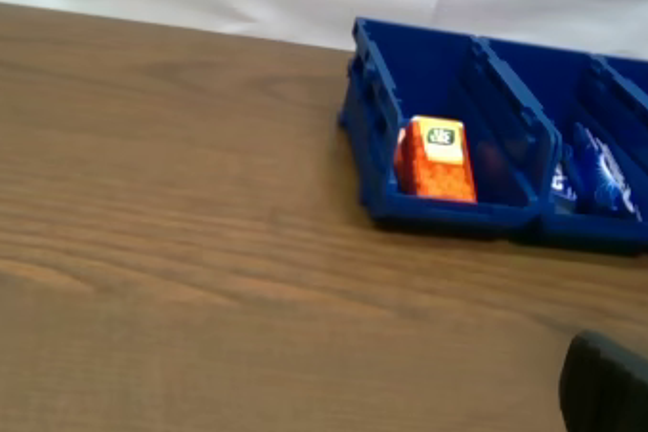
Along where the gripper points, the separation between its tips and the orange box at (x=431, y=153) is 282 millimeters.
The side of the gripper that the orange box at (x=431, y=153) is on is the right.
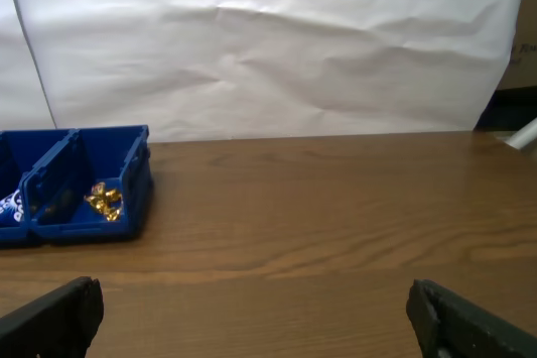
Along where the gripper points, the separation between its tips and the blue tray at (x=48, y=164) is 244 millimeters.
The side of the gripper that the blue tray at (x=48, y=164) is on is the left.
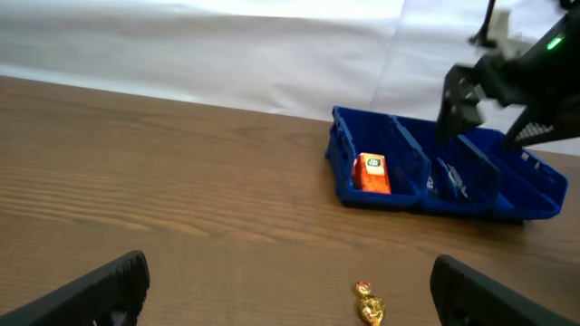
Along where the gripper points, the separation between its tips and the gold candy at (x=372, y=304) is 112 millimeters.
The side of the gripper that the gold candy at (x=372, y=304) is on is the right.
